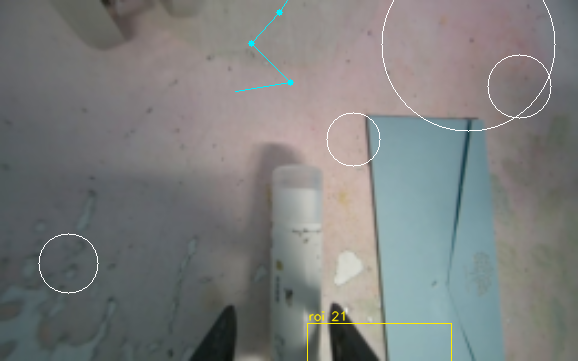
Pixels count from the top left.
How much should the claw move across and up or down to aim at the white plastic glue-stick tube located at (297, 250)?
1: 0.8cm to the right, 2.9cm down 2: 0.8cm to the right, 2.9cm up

2

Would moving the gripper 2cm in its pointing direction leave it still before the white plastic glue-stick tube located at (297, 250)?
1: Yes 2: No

2

